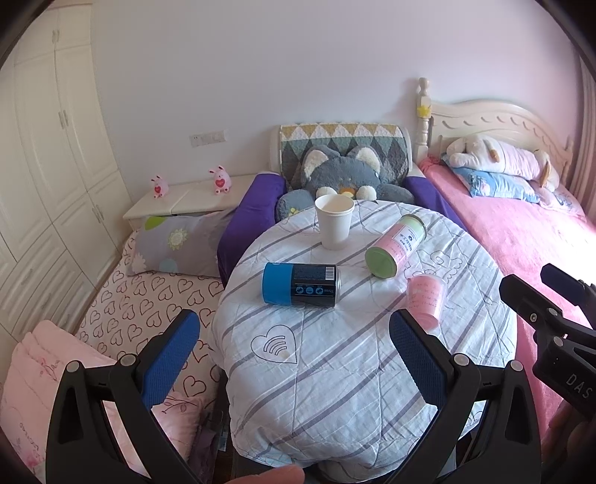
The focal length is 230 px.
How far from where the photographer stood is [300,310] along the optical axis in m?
0.342

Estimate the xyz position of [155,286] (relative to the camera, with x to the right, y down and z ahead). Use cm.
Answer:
(-68.5, 20.6, 98.6)

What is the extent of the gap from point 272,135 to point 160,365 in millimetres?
1213

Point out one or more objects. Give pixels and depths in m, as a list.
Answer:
- blue can (300, 285): 0.318 m
- table (335, 391): 0.238 m
- pink-green tin (395, 246): 0.344 m

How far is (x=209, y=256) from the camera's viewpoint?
98.6 centimetres

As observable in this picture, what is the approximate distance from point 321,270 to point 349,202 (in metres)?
0.158

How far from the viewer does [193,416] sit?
495 mm

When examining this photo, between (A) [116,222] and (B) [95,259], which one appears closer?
(B) [95,259]

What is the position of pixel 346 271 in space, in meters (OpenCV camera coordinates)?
(0.095, 0.047, 0.396)

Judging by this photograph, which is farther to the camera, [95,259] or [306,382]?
[95,259]

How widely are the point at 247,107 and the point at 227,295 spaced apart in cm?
117.1

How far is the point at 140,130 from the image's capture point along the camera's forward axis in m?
1.244

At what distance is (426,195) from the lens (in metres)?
0.848

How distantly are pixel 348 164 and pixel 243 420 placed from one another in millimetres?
992

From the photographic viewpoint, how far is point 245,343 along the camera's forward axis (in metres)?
0.304

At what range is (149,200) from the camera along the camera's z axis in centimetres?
138.2

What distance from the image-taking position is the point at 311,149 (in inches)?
40.82

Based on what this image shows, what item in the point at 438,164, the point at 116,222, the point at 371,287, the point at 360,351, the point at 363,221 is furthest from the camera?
the point at 116,222
